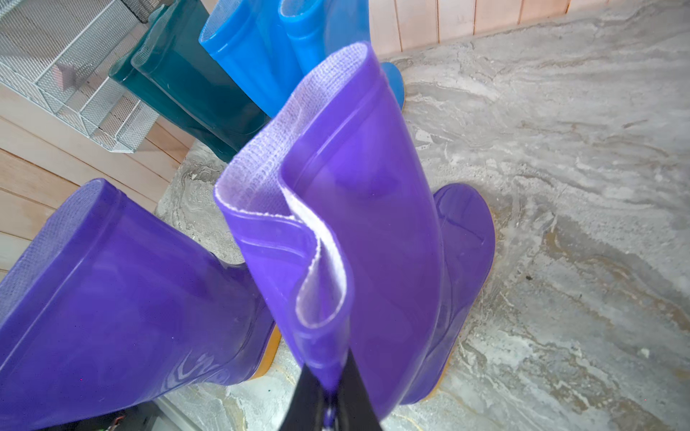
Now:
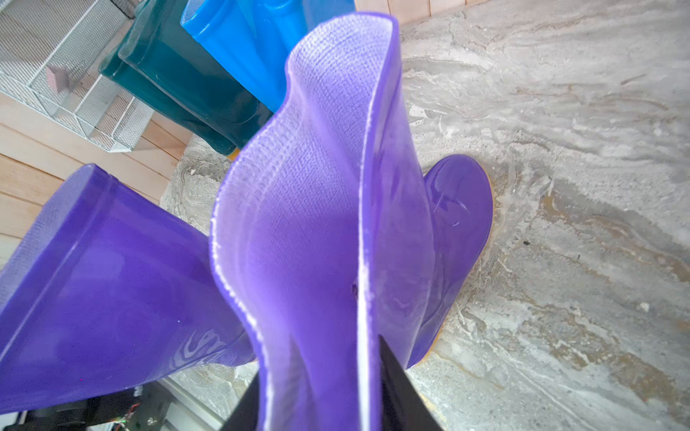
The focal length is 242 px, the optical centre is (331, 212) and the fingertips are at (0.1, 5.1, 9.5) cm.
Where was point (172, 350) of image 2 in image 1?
[166, 371]
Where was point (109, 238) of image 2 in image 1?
[115, 254]
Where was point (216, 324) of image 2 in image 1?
[213, 343]
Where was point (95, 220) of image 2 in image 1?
[103, 235]
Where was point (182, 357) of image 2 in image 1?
[175, 378]
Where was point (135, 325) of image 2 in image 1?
[133, 345]
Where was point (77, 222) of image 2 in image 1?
[84, 237]
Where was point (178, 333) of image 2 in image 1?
[174, 353]
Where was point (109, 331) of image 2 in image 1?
[107, 351]
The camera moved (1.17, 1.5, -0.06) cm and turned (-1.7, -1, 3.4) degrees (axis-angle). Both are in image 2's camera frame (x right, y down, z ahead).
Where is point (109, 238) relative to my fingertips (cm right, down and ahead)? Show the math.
Same point in image 1: (115, 254)
Lens distortion: small
Without the rotation = (115, 254) rotated by (1.7, 1, -3.4) degrees = (126, 258)
Shift in y = 258 - 238 = 20 px
Pixels from centre = 258 - 212 = 46 px
Depth = (focal length * move down - pixels from centre * move ahead) / shift = (242 * 1.5 - 46 * (-0.06)) / 20 = (363 - (-2.76)) / 20 = 365.76 / 20 = 18.3 cm
Right of the camera = (x - centre x) * depth / focal length = (109 - 331) * 18.3 / 242 = -16.8 cm
Down from the camera = (y - centre y) * depth / focal length = (238 - 212) * 18.3 / 242 = 2.0 cm
From the fingertips = (right, down, depth) - fingertips = (-16.8, 2.0, 18.3) - (0.1, 5.1, 9.5) = (-16.9, -3.1, 8.8) cm
Between the fingers? no
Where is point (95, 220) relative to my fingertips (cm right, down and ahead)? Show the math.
Same point in image 1: (103, 235)
Lens distortion: small
Without the rotation = (103, 235) rotated by (1.7, 1, -3.4) degrees = (113, 241)
Shift in y = 241 - 220 = 21 px
Pixels from centre = 241 - 212 = 29 px
Depth = (focal length * move down - pixels from centre * move ahead) / shift = (242 * 1.5 - 29 * (-0.06)) / 21 = (363 - (-1.74)) / 21 = 364.74 / 21 = 17.4 cm
Right of the camera = (x - centre x) * depth / focal length = (95 - 331) * 17.4 / 242 = -17.0 cm
Down from the camera = (y - centre y) * depth / focal length = (220 - 212) * 17.4 / 242 = 0.6 cm
From the fingertips = (right, down, depth) - fingertips = (-17.0, 0.6, 17.4) - (0.1, 5.1, 9.5) = (-17.1, -4.5, 7.9) cm
Between the fingers? no
